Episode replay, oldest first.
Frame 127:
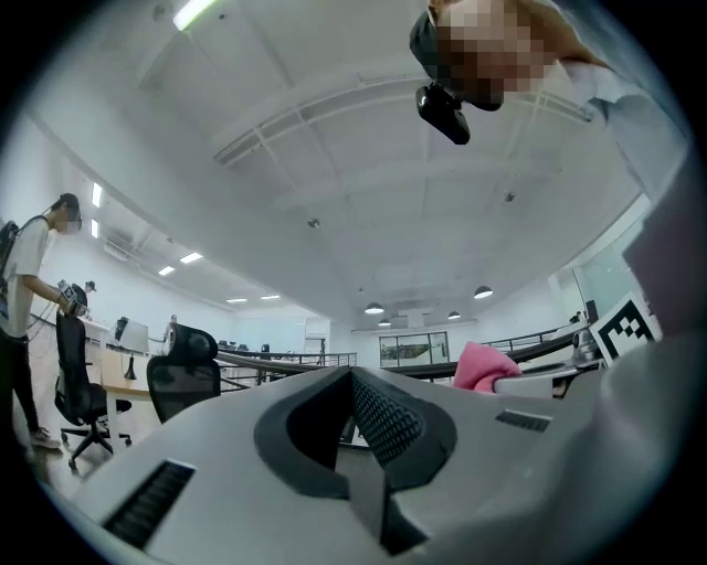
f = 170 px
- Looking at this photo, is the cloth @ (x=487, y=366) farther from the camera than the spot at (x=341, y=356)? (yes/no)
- No.
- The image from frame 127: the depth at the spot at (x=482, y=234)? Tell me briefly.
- Somewhere near 11.5 feet.
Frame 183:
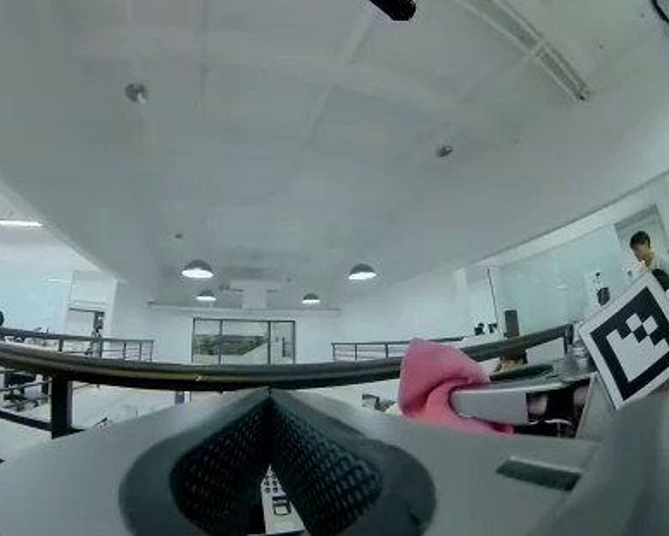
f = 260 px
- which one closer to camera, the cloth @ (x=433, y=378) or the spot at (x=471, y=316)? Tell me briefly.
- Going with the cloth @ (x=433, y=378).
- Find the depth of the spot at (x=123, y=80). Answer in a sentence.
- The camera is 5.8 feet from the spot at (x=123, y=80).
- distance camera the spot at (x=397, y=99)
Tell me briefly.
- Looks like 9.0 feet.
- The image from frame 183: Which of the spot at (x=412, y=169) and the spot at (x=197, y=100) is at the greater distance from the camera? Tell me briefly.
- Farther: the spot at (x=412, y=169)
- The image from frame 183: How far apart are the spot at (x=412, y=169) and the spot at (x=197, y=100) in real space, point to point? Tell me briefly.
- About 10.8 feet apart.
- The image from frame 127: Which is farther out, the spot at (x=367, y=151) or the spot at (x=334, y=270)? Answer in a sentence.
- The spot at (x=334, y=270) lies farther out.
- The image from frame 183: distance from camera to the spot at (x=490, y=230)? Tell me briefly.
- 13.1 feet.
